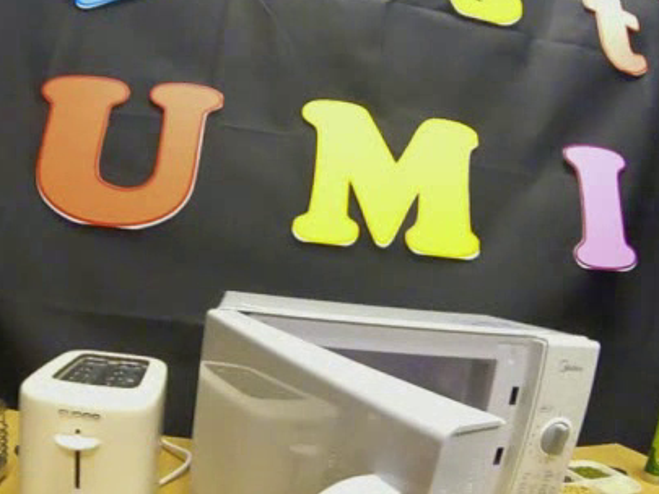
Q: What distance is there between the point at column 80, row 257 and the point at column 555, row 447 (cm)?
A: 72 cm
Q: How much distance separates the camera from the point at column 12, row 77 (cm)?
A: 73 cm
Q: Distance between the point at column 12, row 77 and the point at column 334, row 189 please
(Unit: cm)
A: 60 cm
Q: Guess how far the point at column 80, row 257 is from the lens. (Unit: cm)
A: 75 cm
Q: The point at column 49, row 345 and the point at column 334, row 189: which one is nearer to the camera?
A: the point at column 49, row 345
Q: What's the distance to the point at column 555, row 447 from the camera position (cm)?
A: 47 cm
